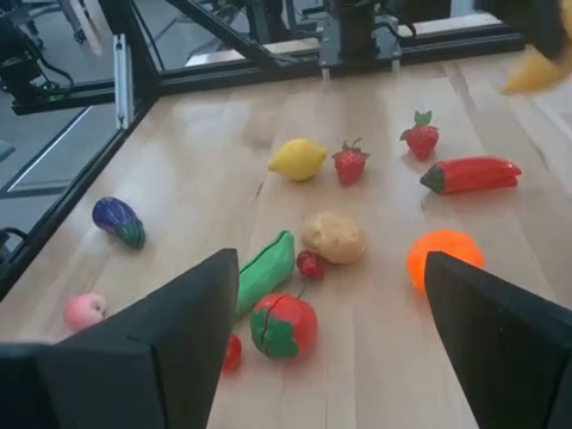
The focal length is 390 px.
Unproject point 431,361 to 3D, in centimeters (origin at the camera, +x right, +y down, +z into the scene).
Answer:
(9.6, 9.6, 24.9)

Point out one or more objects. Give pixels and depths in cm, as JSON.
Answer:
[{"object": "orange", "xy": [446, 242], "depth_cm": 27.0}, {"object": "pink peach", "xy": [86, 311], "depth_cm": 31.3}, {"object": "tomato", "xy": [283, 324], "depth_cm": 24.6}, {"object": "green pea pod", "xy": [267, 273], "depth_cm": 30.0}, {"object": "purple eggplant", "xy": [119, 221], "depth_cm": 38.3}, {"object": "red pepper", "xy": [472, 174], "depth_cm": 34.4}]

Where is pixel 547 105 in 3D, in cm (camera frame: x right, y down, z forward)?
(30.9, -12.9, 44.1)

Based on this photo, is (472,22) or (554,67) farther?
(472,22)

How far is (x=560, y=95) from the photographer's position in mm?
451

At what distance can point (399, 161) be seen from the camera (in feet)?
1.36

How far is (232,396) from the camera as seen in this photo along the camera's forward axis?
25.8 centimetres

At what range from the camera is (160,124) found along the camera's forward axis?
1.982ft

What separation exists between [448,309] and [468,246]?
19.5 cm

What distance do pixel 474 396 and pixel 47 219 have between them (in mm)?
486

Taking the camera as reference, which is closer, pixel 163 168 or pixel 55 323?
pixel 55 323

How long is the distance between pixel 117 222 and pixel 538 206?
0.39 m

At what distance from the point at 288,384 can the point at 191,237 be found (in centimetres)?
18.6

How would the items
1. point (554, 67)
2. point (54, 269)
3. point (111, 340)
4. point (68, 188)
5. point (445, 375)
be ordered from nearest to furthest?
point (111, 340) → point (554, 67) → point (445, 375) → point (54, 269) → point (68, 188)

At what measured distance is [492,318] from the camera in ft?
0.24

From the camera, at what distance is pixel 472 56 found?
57.7 centimetres

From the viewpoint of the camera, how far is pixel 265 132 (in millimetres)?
517

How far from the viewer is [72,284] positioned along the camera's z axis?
369mm
